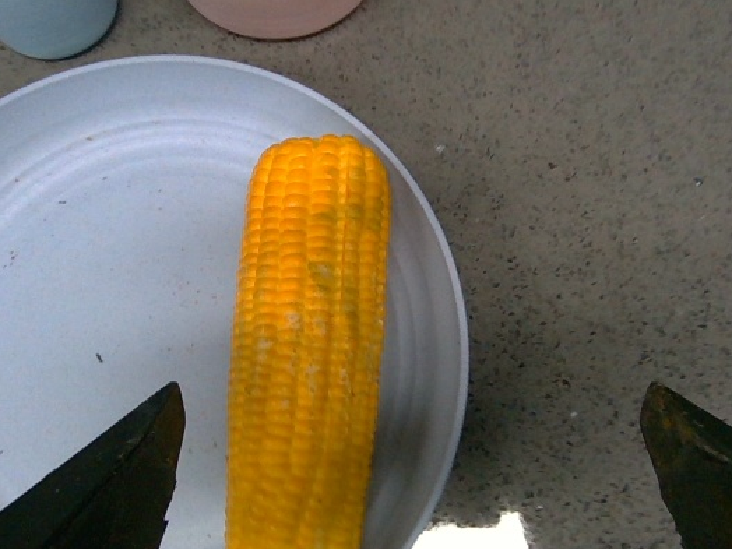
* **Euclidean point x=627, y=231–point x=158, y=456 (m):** 0.206
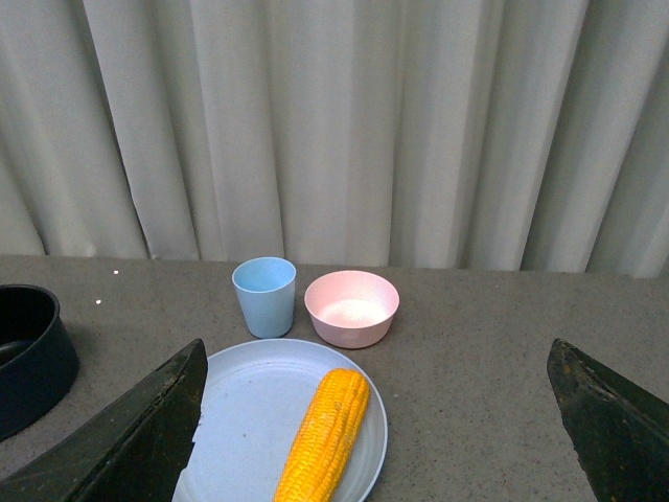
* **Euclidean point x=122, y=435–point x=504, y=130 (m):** 0.626
